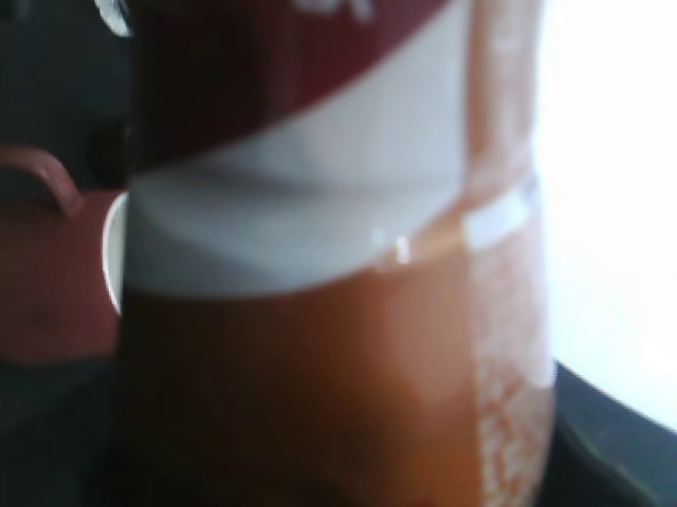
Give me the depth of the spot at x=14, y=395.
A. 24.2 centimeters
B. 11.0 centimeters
A.

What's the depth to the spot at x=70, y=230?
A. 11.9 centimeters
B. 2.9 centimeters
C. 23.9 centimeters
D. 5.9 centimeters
C.

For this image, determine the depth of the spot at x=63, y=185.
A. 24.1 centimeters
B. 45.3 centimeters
A.

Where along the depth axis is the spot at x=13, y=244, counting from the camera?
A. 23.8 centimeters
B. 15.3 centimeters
A.

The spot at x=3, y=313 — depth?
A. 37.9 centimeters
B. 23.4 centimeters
B.

